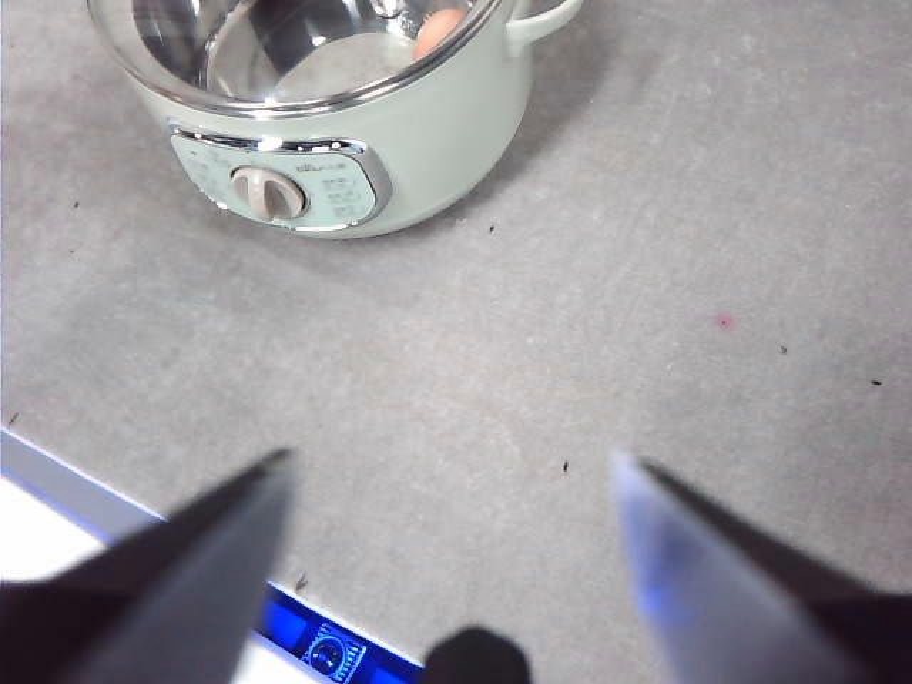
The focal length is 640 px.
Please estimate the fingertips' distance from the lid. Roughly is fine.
16 inches.
